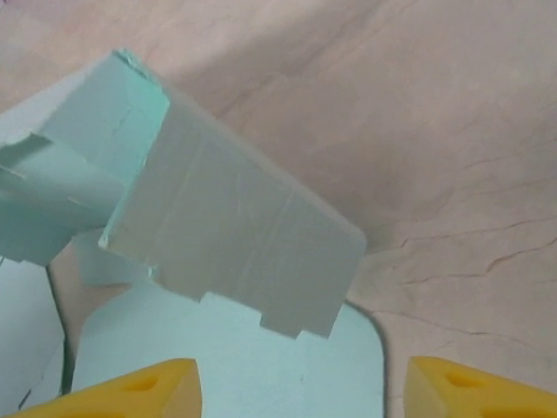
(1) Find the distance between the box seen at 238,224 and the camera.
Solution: 0.140 m
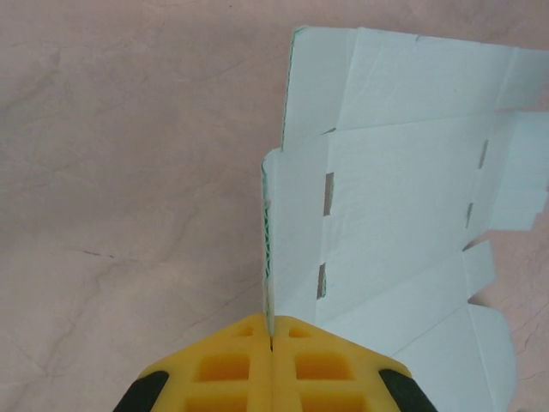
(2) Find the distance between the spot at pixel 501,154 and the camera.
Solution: 0.244 m
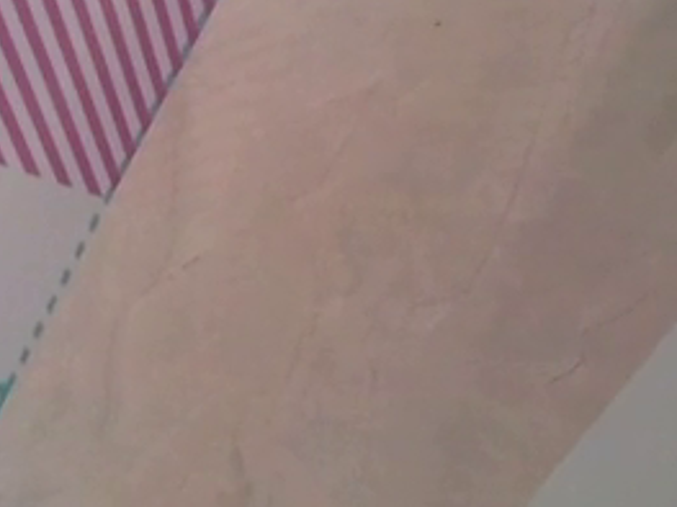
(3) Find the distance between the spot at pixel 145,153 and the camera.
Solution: 0.378 m
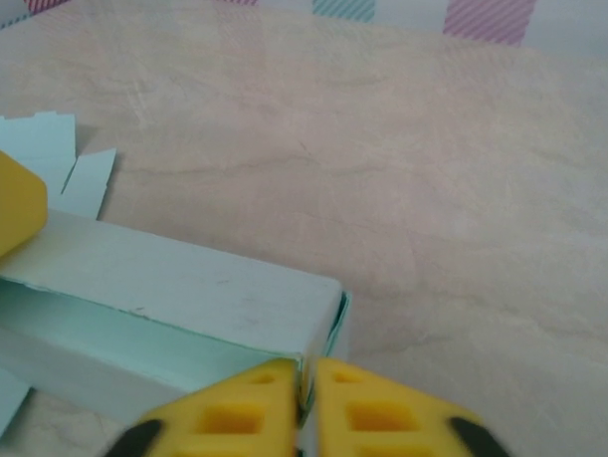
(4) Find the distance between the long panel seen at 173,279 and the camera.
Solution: 0.116 m
